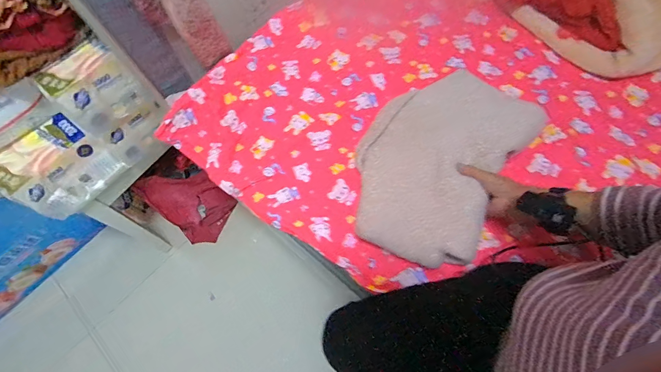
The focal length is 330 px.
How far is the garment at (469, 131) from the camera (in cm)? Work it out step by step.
Edge pixels: (480, 79), (389, 252)
True span ~ 38.4 cm
Span in the image = sqrt((480 - 389)**2 + (252 - 79)**2) = 195 px
Distance = focal length * true span / span in the image = 330 * 38.4 / 195 = 65.0 cm
